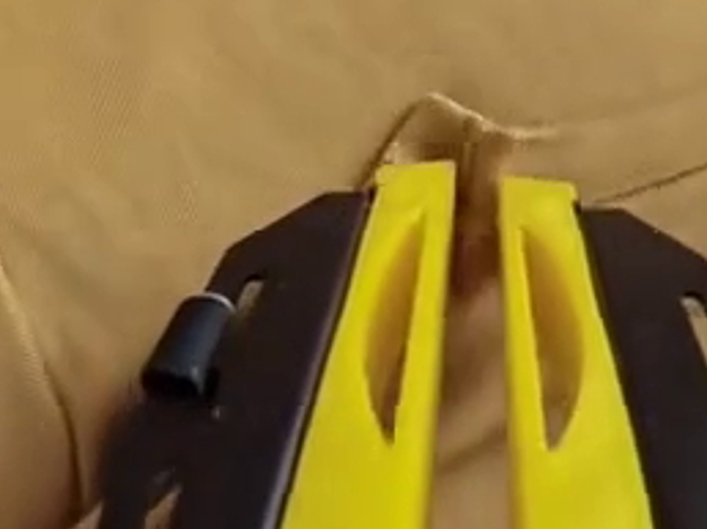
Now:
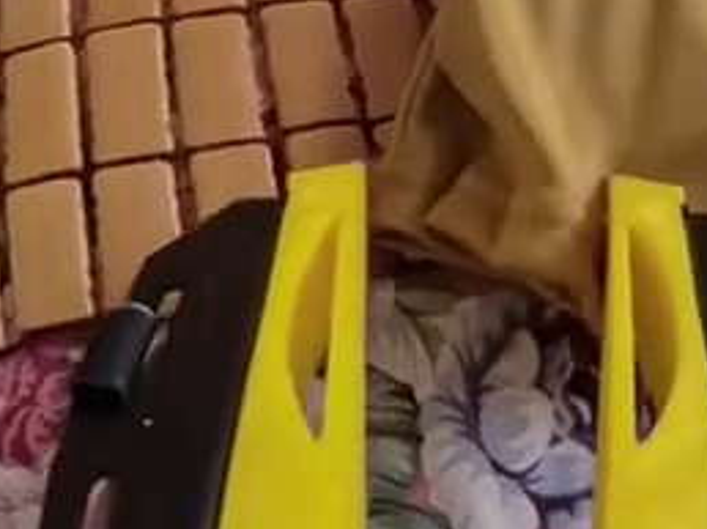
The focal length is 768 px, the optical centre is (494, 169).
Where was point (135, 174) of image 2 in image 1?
out of view
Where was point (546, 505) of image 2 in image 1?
out of view
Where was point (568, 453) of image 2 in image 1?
out of view
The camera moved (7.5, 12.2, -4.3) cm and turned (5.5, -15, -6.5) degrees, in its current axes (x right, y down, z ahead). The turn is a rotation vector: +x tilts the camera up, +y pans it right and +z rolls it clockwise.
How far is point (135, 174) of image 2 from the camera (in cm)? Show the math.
Same point in image 1: out of view, so can't triangulate
Estimated depth ≈ 18.5 cm
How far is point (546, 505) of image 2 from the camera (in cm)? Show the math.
Same point in image 1: out of view, so can't triangulate
Estimated depth ≈ 18.1 cm
